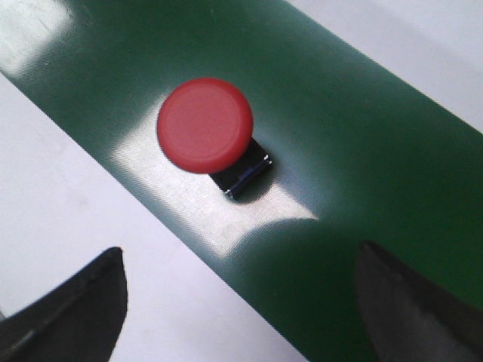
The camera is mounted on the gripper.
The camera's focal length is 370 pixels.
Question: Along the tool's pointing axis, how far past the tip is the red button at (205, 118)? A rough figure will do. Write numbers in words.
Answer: four centimetres

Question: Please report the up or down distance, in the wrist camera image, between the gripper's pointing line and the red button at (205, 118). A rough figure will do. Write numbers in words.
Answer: four centimetres up

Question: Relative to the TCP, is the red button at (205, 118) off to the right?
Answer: no

